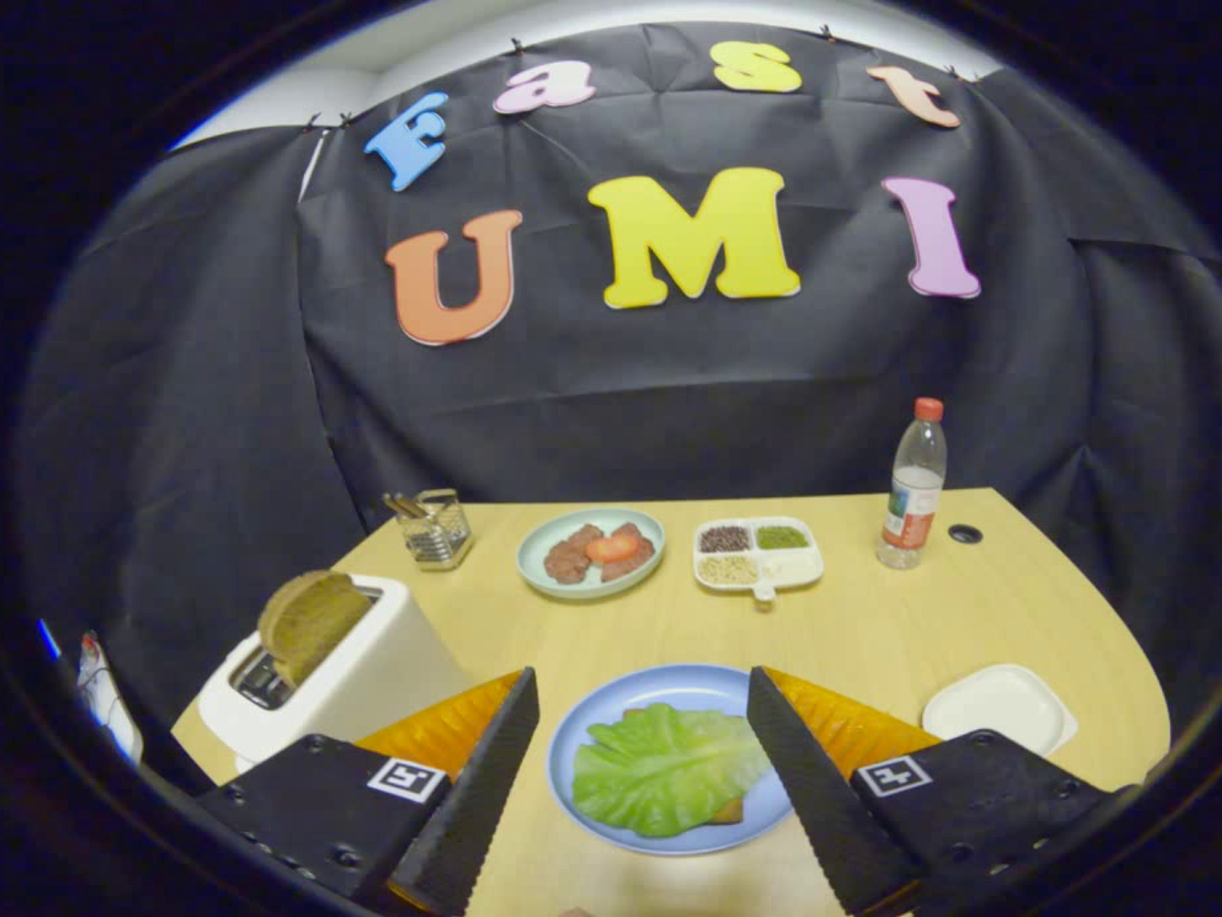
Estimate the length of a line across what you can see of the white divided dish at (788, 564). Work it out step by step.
Real size ≈ 16.7 cm
Edges: (692, 561), (821, 557)
Size in the image = √((821 − 692)² + (561 − 557)²) = 129 px
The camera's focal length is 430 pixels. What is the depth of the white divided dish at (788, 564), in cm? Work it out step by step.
Distance = focal length × real size ÷ size in the image = 430 × 16.7 ÷ 129 = 55.7 cm
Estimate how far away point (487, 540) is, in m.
0.66
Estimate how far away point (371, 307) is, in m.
0.72
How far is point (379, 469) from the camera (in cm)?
89.3
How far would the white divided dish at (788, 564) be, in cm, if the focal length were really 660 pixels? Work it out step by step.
Distance = focal length × real size ÷ size in the image = 660 × 16.7 ÷ 129 = 85.4 cm
